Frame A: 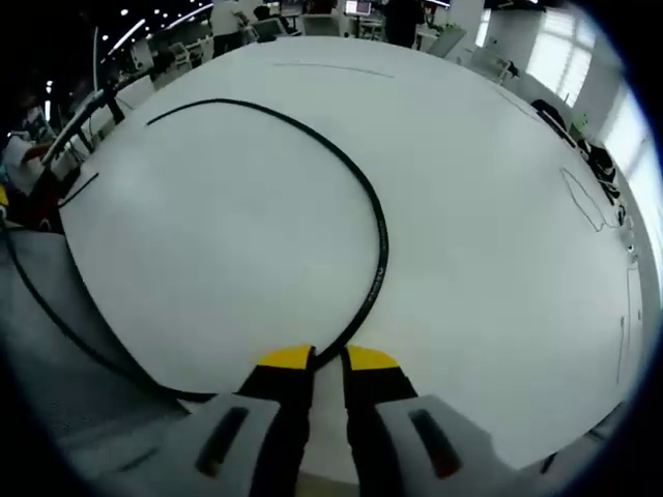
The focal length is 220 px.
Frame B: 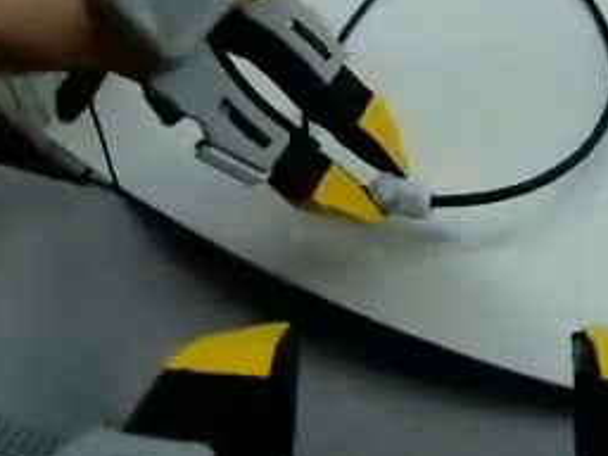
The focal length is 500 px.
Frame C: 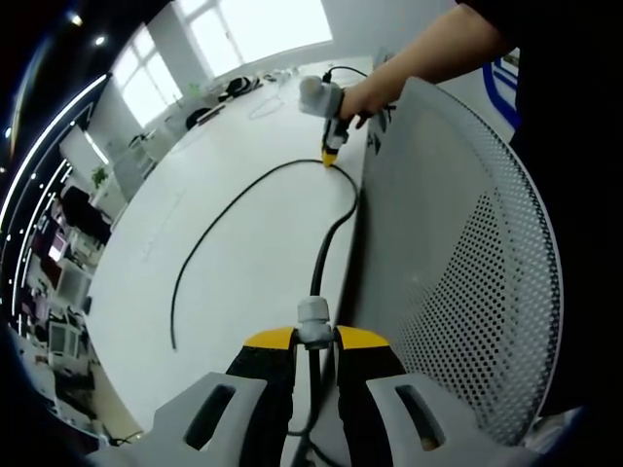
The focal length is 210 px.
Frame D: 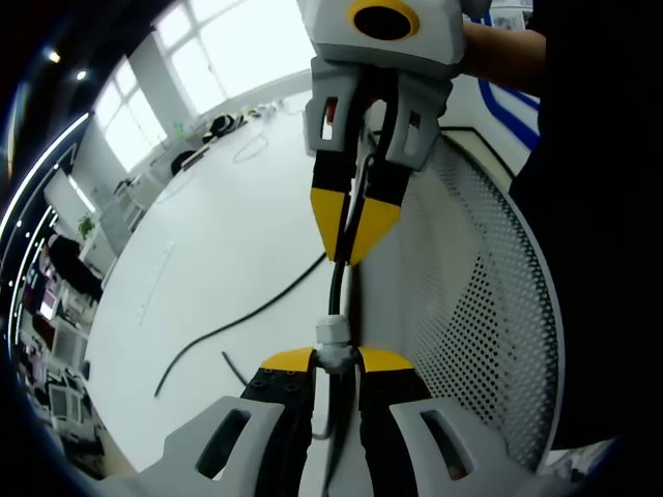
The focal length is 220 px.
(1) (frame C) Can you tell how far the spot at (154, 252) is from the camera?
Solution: Estimated at 18.2 in.
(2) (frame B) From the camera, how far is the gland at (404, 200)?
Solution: Depth: 9.5 in.
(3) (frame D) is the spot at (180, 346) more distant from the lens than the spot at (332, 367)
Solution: yes
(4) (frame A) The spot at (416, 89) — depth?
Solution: 12.5 in.
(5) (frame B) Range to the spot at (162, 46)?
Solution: About 6.2 in from the camera.
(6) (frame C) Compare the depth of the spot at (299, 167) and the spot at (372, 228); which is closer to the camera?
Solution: Looks like the spot at (372, 228).
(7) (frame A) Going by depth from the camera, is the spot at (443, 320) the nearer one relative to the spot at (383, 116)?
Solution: yes
